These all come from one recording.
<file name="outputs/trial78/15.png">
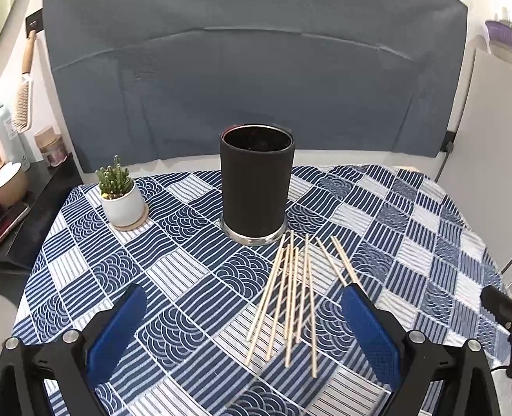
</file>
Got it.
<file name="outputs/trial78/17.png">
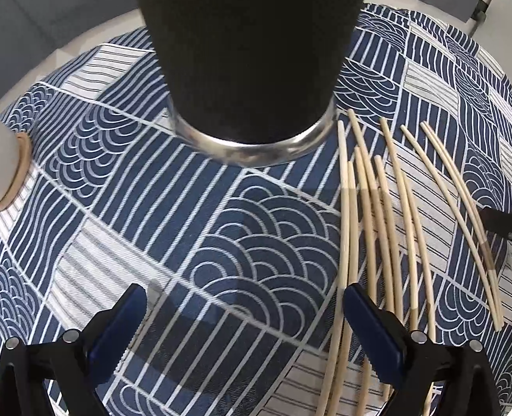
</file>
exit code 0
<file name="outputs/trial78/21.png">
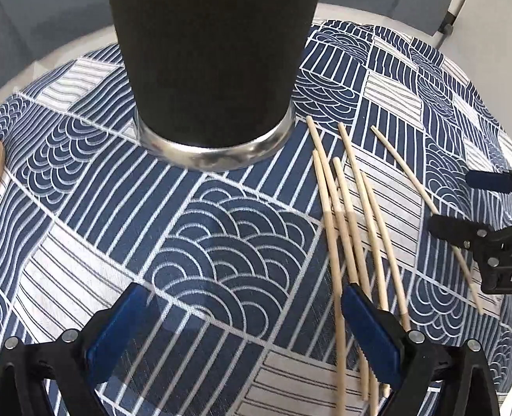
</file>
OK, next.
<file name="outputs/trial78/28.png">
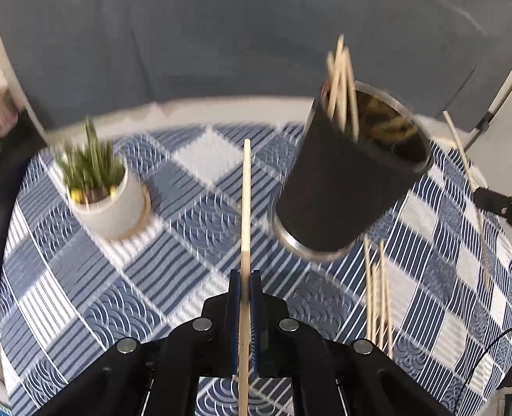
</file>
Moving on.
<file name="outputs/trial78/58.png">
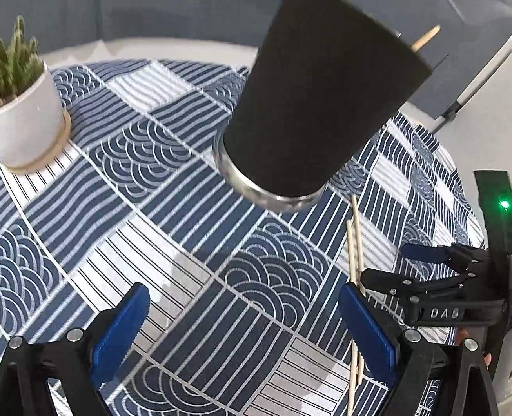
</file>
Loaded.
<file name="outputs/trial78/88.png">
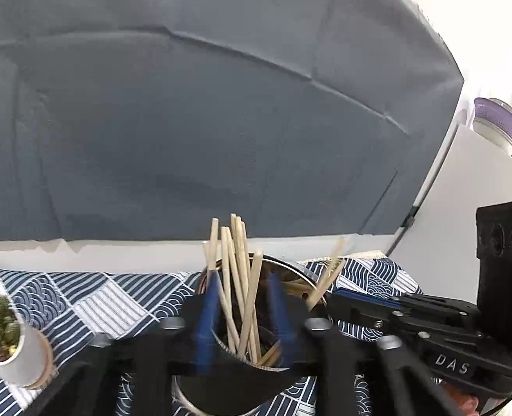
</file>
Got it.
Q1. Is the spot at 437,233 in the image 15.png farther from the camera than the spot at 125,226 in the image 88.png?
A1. Yes.

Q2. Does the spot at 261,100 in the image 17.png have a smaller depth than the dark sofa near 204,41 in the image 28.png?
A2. Yes.

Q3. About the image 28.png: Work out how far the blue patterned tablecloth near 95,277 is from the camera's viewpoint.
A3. ~218 millimetres.

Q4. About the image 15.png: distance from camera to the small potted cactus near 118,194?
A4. ~371 millimetres.

